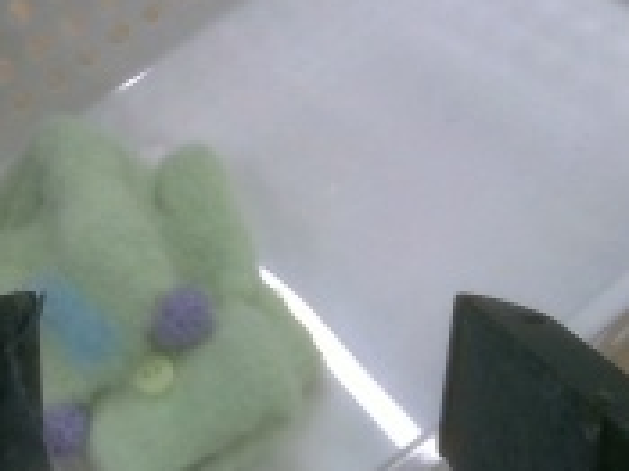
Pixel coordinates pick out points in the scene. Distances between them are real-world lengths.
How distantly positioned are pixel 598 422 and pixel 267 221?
0.632 ft

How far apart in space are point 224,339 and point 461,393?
0.333 ft

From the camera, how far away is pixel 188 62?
30.7 cm

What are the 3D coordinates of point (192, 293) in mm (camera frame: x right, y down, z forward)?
(-31, 14, 193)

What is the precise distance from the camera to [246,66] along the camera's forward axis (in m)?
0.302

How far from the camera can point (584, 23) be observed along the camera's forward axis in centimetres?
29.3

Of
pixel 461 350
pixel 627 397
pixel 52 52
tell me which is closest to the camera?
pixel 627 397

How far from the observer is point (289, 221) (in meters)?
0.261

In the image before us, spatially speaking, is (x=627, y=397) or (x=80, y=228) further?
(x=80, y=228)

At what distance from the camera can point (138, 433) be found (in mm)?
188

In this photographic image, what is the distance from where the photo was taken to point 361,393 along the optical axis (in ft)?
0.740

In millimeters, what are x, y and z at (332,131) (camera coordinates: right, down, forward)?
(5, -36, 280)

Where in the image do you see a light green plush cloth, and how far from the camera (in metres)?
(138,339), 0.189 metres

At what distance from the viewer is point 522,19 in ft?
0.974

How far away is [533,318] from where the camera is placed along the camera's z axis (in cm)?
9.6

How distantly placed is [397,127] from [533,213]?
5.4cm

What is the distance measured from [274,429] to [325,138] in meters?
0.122
